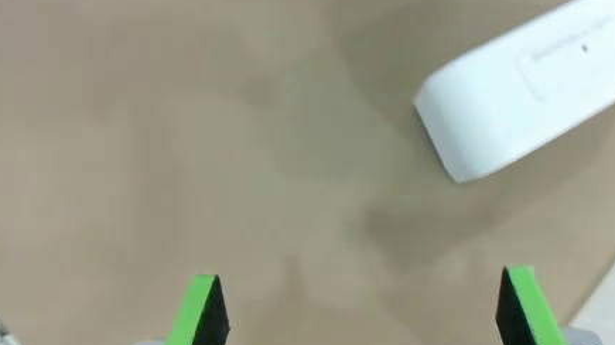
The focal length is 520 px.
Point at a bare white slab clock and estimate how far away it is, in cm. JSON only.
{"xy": [552, 71], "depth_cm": 20.7}
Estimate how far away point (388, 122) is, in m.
0.274
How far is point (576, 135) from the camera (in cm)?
27.9
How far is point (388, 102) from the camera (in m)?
0.275
